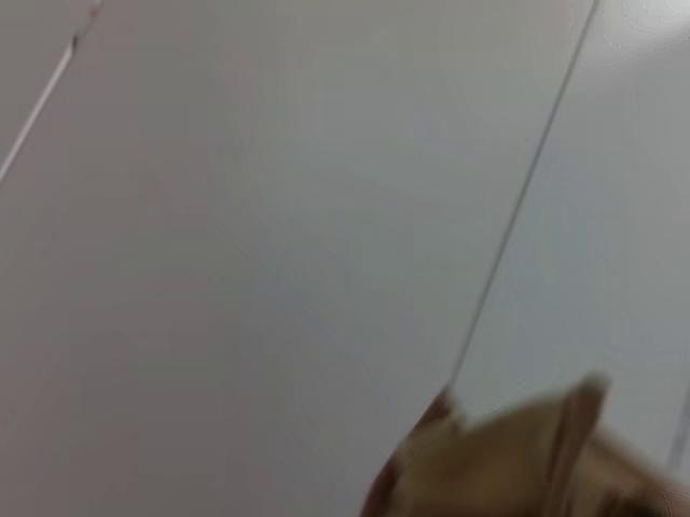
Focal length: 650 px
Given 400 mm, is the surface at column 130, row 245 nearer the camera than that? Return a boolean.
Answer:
False
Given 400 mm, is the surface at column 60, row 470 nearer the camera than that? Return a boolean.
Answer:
False
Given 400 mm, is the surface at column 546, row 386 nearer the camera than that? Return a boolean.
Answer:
False
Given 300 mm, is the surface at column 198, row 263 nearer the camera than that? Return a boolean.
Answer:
False
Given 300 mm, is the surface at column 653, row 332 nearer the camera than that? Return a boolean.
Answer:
False
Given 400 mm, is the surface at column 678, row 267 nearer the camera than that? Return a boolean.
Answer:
False
